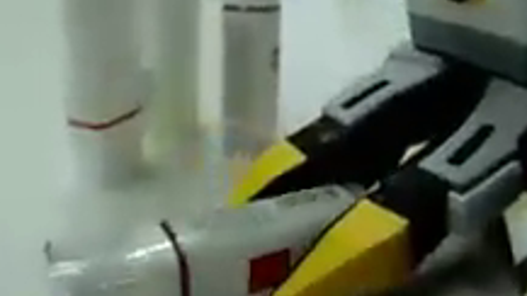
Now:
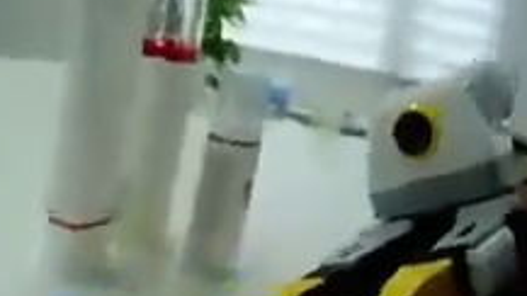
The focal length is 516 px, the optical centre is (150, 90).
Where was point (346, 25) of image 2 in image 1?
out of view
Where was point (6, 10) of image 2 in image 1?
out of view
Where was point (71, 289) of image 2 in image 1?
[110, 195]
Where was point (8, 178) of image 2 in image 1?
[32, 95]
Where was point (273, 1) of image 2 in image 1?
out of view
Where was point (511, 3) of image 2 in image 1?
out of view
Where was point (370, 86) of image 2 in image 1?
out of view
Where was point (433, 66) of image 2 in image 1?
out of view
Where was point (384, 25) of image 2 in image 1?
out of view
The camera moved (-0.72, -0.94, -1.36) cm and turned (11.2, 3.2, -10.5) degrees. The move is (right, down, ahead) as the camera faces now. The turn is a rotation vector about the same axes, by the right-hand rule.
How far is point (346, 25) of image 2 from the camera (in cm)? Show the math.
In image 1: out of view, so can't triangulate
Depth by eye ≈ 236.7 cm
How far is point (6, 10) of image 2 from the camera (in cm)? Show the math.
In image 1: out of view, so can't triangulate
Depth by eye ≈ 317.5 cm
